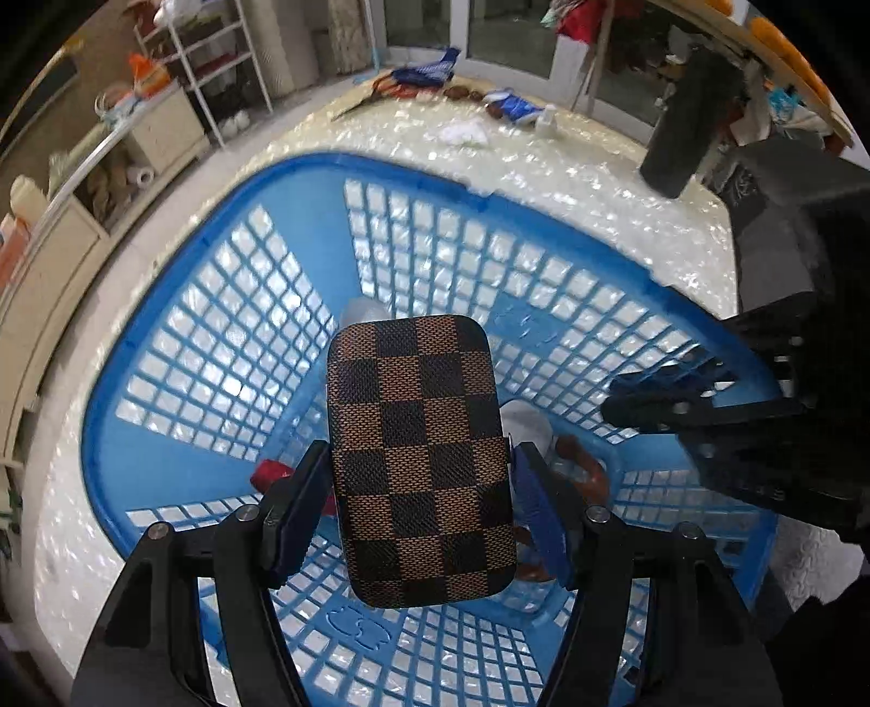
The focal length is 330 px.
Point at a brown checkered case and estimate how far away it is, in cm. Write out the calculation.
Pixel: (421, 461)
Endpoints: (333, 471), (508, 452)
Size in pixels = √((508 - 333)² + (471 - 452)²) = 176 px
Actual size ≈ 6.1 cm
Depth = focal length · actual size / size in pixels = 330 · 6.1 / 176 = 11.4 cm
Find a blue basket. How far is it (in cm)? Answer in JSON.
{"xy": [162, 468], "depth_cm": 11.5}
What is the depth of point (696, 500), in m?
0.116
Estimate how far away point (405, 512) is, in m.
0.105
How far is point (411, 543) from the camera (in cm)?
10.2
